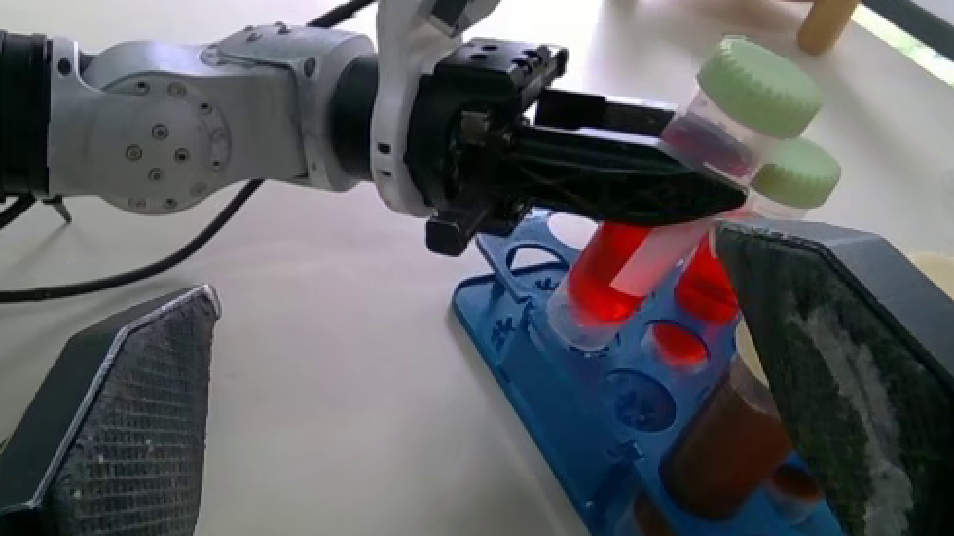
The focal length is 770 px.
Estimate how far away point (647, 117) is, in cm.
27.5
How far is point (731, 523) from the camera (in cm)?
23.9
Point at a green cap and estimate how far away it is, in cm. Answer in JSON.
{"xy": [764, 90], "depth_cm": 21.8}
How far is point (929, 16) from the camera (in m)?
0.75
